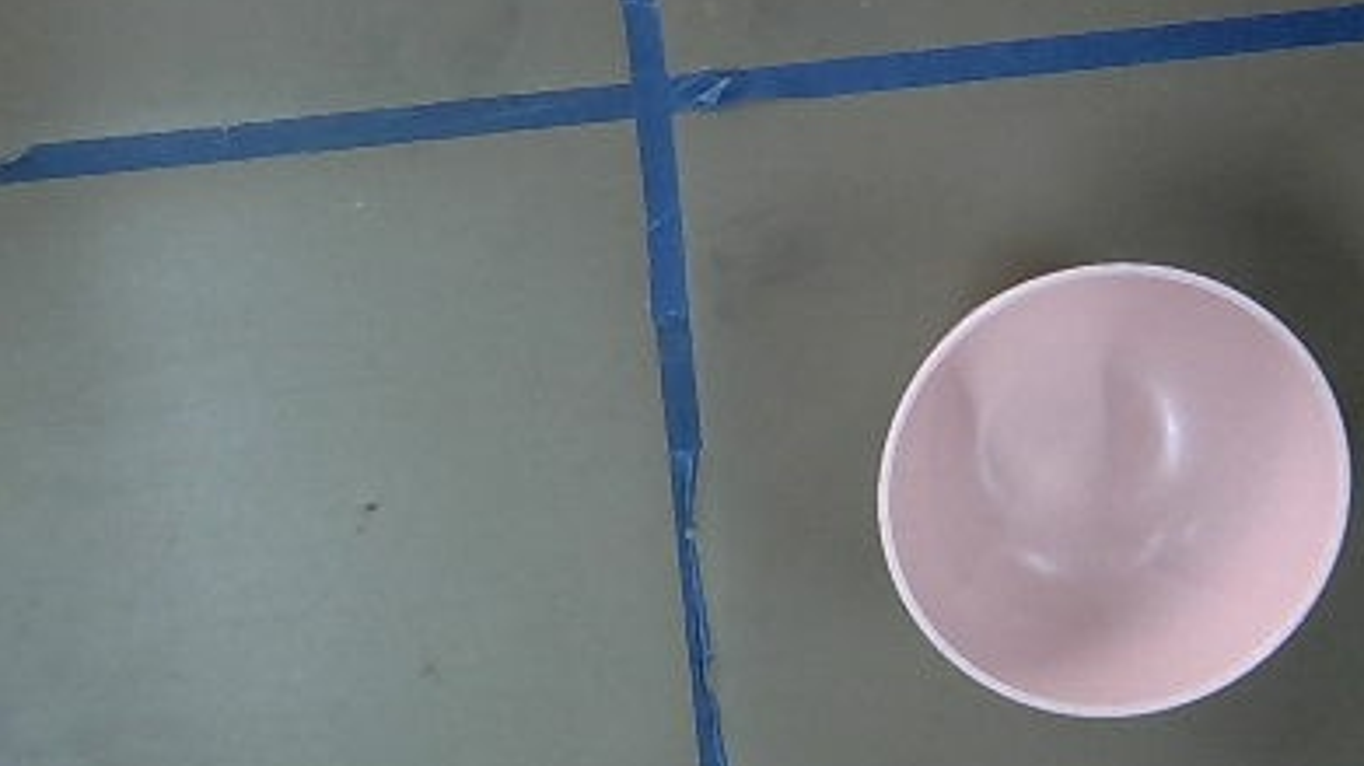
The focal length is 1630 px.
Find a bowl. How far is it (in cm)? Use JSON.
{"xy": [1113, 487], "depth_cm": 46.2}
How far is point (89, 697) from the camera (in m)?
0.482
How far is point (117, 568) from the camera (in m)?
0.474
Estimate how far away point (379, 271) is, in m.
0.456
